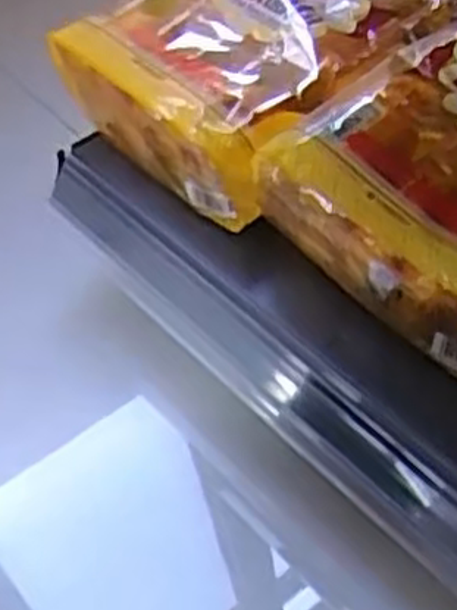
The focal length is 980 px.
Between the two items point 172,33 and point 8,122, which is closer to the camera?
point 172,33

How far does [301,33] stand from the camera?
0.59m

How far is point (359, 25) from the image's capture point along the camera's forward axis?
606mm

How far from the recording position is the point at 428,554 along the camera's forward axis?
1.580ft

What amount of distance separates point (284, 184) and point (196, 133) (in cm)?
6.3

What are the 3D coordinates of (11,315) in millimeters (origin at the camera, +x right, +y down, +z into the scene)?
(-187, 10, 867)

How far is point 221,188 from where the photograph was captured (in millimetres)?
564

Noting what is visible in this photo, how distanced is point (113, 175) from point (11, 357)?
30.6cm

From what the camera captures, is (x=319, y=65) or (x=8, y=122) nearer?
(x=319, y=65)

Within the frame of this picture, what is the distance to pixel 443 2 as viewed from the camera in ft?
2.04

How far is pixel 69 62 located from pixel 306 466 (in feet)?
0.98

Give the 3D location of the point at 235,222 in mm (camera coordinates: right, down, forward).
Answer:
(5, -48, 577)

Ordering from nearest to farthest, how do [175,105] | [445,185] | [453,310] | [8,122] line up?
[453,310]
[445,185]
[175,105]
[8,122]

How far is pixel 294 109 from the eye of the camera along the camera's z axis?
1.886 ft

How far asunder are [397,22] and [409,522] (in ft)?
1.02

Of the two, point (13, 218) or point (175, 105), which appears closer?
point (175, 105)

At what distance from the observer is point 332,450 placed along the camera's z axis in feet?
1.67

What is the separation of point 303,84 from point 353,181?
3.90 inches

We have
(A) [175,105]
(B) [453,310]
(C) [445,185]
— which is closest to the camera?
(B) [453,310]

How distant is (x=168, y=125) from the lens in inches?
22.51

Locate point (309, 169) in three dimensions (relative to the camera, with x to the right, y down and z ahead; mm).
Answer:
(42, -70, 509)

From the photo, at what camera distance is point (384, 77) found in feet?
1.81

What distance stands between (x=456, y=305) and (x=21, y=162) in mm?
465
